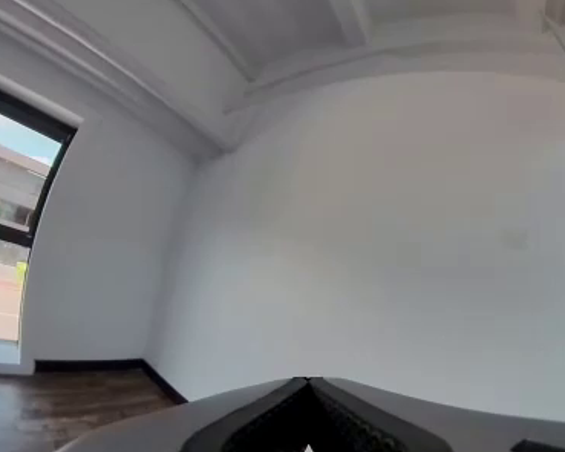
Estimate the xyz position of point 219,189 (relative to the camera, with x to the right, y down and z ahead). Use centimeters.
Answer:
(-48.2, -28.8, 177.7)

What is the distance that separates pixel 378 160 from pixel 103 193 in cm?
187.0

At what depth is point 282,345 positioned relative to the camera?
3.482ft

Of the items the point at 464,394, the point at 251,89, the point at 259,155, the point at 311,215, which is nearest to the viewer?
the point at 464,394

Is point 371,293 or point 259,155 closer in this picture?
point 371,293

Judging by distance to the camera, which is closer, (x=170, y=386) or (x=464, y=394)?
(x=464, y=394)

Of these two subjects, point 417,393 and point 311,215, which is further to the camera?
point 311,215

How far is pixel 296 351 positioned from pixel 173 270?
1.272m

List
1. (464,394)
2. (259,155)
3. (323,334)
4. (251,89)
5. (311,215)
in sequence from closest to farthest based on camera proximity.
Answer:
1. (464,394)
2. (323,334)
3. (311,215)
4. (259,155)
5. (251,89)

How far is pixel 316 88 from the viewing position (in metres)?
1.591

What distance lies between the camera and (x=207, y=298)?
1471 mm

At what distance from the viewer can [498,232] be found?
28.02 inches

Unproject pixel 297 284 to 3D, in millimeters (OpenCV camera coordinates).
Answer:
(76, 293, 1136)

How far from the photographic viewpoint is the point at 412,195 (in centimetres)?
96.5

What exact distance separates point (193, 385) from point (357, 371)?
1.154 metres

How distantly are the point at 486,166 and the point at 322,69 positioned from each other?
59.19 inches

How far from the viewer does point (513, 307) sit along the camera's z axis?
0.588 meters

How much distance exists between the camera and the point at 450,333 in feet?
2.262

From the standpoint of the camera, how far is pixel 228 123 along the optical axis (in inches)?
80.80

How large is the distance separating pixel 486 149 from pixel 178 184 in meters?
2.202

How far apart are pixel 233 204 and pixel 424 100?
1345 mm

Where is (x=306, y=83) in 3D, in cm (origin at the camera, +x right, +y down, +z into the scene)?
(17.6, -113.1, 171.9)

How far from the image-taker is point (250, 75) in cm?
231.6
